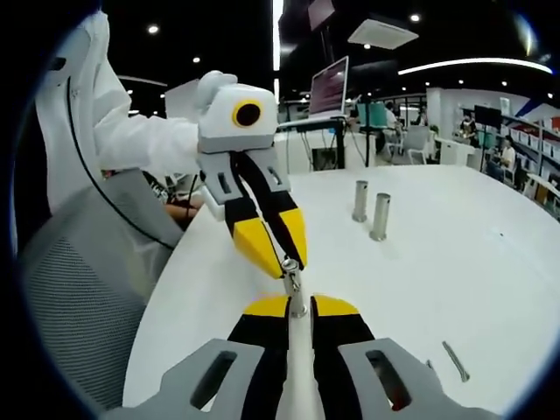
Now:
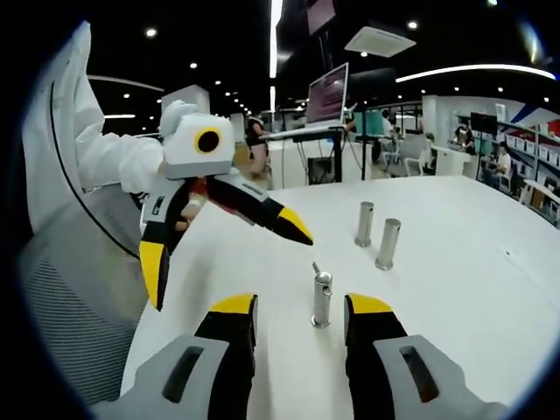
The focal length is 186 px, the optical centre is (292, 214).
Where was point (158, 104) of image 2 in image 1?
[162, 99]
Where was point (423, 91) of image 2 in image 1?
[427, 83]
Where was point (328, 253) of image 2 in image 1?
[327, 227]
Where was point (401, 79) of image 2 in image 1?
[404, 71]
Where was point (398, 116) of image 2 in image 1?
[402, 108]
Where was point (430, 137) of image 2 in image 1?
[434, 129]
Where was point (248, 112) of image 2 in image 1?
hidden
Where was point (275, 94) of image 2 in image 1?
[279, 87]
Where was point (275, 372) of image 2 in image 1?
hidden
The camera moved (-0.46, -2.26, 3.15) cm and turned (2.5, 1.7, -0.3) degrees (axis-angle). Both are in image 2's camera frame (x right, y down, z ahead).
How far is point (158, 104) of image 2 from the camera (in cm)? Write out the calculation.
Same point in image 1: (162, 99)
Lens distortion: too large to triangulate
Depth ≈ 301.6 cm
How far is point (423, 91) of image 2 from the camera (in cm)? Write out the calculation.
Same point in image 1: (427, 83)
Lens distortion: too large to triangulate
Depth ≈ 348.4 cm
